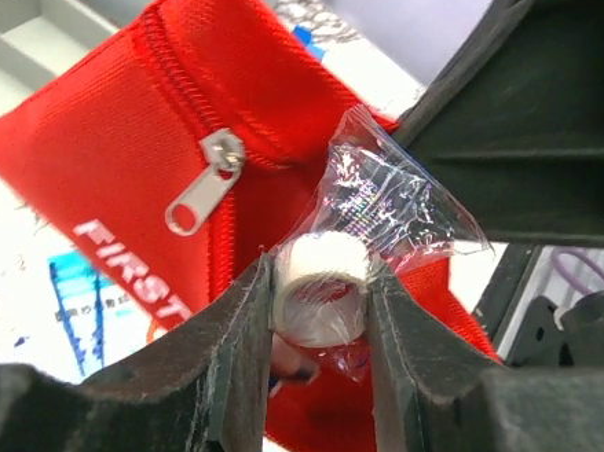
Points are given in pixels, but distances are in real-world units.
(1) how far is it the point at (388, 221) to the point at (357, 296)
Roughly is fine.
Solution: 2 cm
(2) How much deeper does the point at (388, 221) sit in the image than the point at (142, 351)? Roughly is fine.
Solution: 4 cm
(3) Along the viewing direction, how far away is the point at (498, 341)? Roughly is fine.
Solution: 46 cm
(4) closer one? the point at (223, 26) / the point at (302, 390)
Solution: The point at (223, 26)
(5) Give me the depth of the point at (357, 296). Roughly is fine.
Solution: 13 cm
(6) Compute the depth of the point at (465, 190) in camera coordinates. Roughly is fine.
Solution: 14 cm
